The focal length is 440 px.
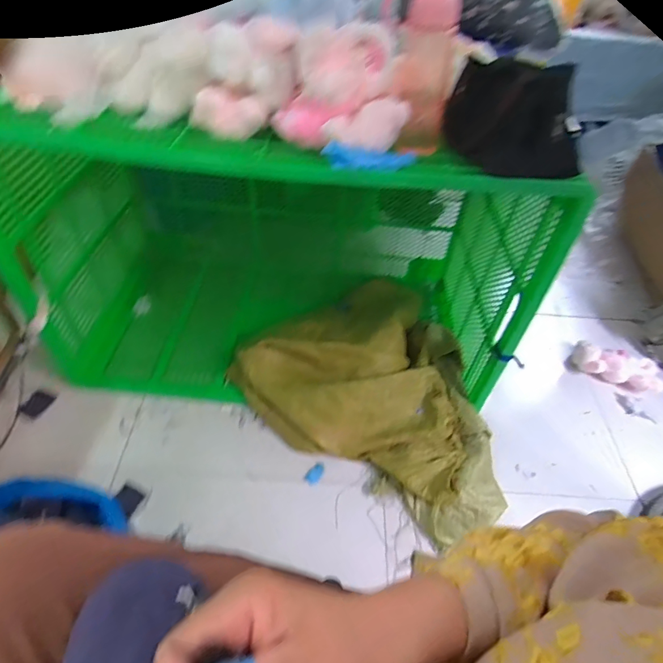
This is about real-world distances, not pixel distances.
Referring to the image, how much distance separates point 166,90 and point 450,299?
958 millimetres

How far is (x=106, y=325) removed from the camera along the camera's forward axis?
123.7cm

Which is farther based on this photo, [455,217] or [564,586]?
[455,217]

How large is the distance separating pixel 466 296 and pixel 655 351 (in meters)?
0.700

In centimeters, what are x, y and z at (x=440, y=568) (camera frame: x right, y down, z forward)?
(7.0, 15.2, 28.5)

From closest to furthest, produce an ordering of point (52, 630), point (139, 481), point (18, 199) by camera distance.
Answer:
point (52, 630) → point (18, 199) → point (139, 481)

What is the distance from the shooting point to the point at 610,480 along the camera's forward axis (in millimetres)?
1069

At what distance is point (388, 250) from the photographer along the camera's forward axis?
1467mm

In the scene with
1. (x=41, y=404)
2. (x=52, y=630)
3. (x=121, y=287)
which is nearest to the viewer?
(x=52, y=630)

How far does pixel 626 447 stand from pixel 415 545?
0.710m

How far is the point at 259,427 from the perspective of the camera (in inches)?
43.27

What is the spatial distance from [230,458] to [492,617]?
875 mm

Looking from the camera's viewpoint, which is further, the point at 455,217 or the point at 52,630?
the point at 455,217

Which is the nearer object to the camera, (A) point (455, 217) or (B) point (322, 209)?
(A) point (455, 217)

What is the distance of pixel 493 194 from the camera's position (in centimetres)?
105.2

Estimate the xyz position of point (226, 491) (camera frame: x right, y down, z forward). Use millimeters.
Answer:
(-240, 366, 1016)

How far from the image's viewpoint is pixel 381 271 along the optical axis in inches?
60.19

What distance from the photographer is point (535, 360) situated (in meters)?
1.377

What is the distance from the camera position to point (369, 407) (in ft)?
3.418

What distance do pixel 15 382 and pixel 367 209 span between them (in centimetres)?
106.6

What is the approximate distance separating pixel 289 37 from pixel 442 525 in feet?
3.114

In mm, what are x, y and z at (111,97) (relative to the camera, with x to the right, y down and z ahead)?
(-371, -395, 748)

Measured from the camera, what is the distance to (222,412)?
1125mm
